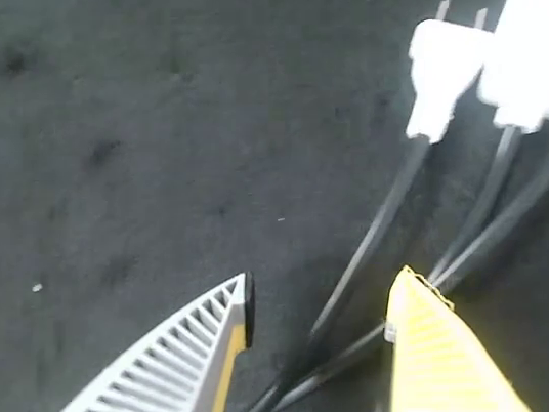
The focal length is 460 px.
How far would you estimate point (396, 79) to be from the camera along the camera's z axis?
161mm

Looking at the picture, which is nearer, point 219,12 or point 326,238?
point 326,238

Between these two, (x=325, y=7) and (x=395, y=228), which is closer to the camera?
(x=395, y=228)

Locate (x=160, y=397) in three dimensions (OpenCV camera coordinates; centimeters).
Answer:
(-2.1, 3.5, 8.4)

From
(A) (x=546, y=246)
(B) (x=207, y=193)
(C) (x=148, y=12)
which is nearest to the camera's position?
(A) (x=546, y=246)

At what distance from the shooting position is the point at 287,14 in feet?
0.577

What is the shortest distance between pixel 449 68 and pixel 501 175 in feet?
0.122

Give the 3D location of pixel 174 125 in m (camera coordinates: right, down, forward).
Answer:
(-0.037, -0.030, 0.173)

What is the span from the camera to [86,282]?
0.537ft

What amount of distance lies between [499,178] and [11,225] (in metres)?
0.172

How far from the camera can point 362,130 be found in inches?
6.25

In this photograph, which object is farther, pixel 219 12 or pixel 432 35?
pixel 219 12

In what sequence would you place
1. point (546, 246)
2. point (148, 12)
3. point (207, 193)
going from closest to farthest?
point (546, 246) < point (207, 193) < point (148, 12)

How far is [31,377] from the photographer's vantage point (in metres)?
0.159

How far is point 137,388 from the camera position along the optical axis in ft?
0.281

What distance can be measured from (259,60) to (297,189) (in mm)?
52

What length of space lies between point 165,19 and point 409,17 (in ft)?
0.304

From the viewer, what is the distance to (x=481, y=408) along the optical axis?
0.079 m

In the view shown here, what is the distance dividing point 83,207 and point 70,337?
46 millimetres

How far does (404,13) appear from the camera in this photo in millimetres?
167

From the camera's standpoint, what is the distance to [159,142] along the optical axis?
0.565ft

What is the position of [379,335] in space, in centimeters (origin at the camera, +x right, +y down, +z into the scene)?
(3.2, 3.9, 14.1)

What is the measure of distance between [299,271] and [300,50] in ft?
0.263
